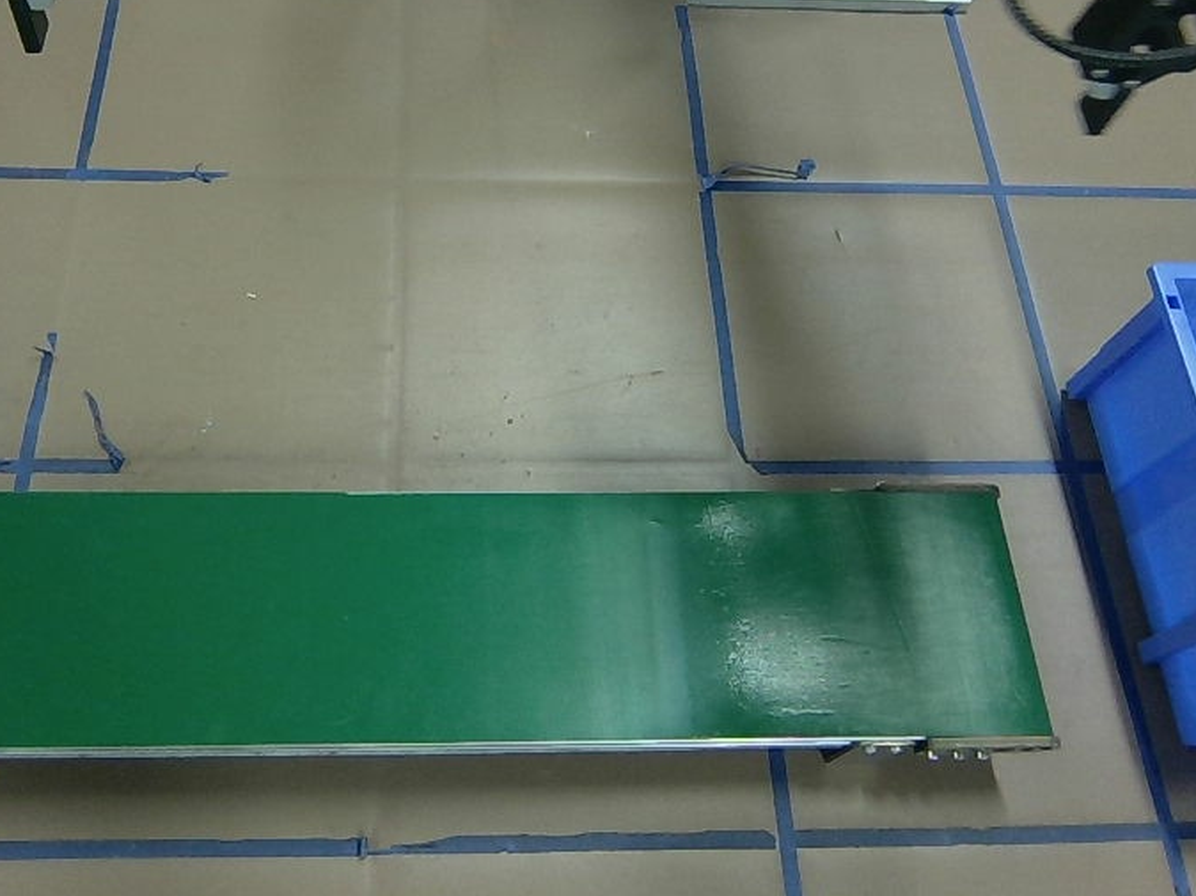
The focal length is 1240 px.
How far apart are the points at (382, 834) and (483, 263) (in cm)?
40.2
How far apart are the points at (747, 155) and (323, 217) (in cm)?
34.4
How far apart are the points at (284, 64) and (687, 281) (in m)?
0.378
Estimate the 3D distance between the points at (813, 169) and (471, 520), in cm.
42.8
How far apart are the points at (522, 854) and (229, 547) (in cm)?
25.4
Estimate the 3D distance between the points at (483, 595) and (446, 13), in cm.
52.3
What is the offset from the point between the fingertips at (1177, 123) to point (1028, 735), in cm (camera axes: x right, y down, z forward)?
-2.6, 34.2, 11.0
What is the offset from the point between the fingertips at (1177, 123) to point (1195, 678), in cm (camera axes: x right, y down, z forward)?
10.2, 32.7, 16.5
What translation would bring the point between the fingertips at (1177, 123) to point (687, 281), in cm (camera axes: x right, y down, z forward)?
-19.0, 7.7, 33.0
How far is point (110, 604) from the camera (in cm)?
73.2
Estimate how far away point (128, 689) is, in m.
0.709
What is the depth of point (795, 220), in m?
0.977
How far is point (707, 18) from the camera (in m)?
1.078
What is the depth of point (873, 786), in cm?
76.8
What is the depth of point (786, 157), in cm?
99.8
